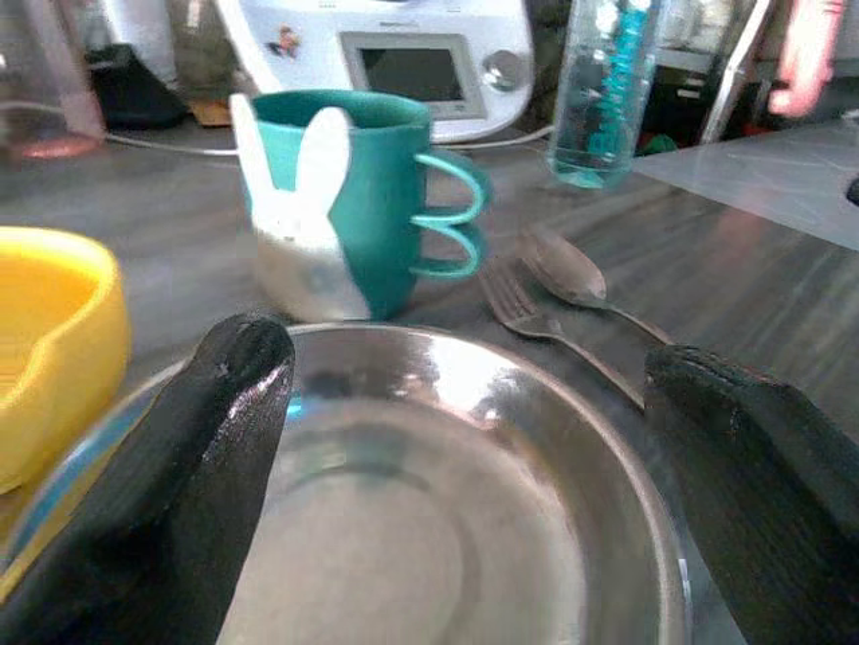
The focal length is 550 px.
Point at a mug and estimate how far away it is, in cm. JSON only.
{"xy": [336, 160], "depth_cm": 19.6}
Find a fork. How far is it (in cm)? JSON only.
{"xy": [517, 312], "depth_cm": 27.4}
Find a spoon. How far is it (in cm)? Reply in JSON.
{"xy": [568, 274], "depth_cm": 30.0}
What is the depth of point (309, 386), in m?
0.194
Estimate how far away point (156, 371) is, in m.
0.222
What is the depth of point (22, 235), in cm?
18.9
